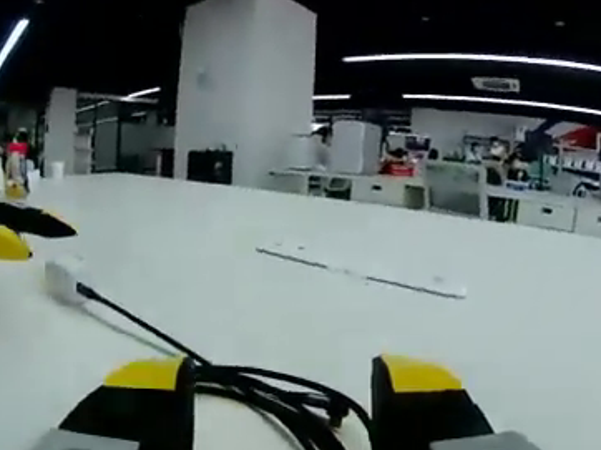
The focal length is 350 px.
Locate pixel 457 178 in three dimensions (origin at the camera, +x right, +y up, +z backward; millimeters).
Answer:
(933, 266, -1922)

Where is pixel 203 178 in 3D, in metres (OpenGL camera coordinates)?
(-0.891, 0.425, -3.121)

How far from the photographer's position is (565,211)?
1770 millimetres

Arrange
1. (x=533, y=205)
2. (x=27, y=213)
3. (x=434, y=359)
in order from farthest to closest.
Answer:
(x=533, y=205) > (x=27, y=213) > (x=434, y=359)

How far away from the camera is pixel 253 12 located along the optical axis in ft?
9.604

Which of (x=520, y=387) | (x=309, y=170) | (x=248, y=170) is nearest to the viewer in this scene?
(x=520, y=387)

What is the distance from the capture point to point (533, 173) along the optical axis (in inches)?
187.23

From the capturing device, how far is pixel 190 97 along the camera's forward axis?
345.5 centimetres

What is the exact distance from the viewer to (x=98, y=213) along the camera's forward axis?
698 millimetres

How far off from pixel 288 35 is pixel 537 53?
3.490m

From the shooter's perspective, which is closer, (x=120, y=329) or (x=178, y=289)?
(x=120, y=329)

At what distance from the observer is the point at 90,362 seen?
199 millimetres

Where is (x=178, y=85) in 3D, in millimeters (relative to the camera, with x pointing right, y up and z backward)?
(-1363, 1566, -3551)

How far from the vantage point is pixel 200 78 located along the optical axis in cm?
335.1

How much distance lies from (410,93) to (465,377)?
18.712ft

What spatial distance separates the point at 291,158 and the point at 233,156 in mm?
567

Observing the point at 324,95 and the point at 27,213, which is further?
the point at 324,95

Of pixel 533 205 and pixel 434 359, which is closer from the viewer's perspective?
pixel 434 359

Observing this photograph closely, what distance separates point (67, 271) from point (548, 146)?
6396mm

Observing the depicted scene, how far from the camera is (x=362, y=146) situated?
257.5 cm

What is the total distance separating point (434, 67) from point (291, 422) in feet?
19.014

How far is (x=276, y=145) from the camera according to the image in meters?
3.473

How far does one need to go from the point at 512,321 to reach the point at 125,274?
425 millimetres
